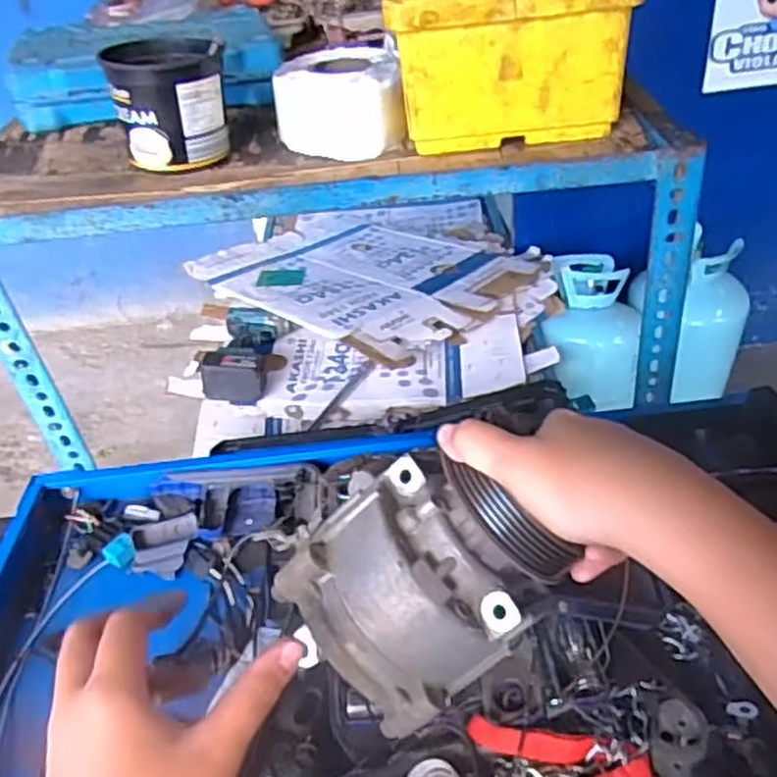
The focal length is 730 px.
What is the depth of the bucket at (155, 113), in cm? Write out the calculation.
Endpoints: (163, 38), (163, 172)
True span ≈ 11.3 cm
Apparent span = 172 - 38 = 134 px
Depth = focal length · true span / apparent span = 730 · 11.3 / 134 = 61.6 cm
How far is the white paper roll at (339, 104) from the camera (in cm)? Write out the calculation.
Endpoints: (274, 103), (403, 103)
True span ≈ 11.5 cm
Apparent span = 403 - 274 = 129 px
Depth = focal length · true span / apparent span = 730 · 11.5 / 129 = 65.1 cm
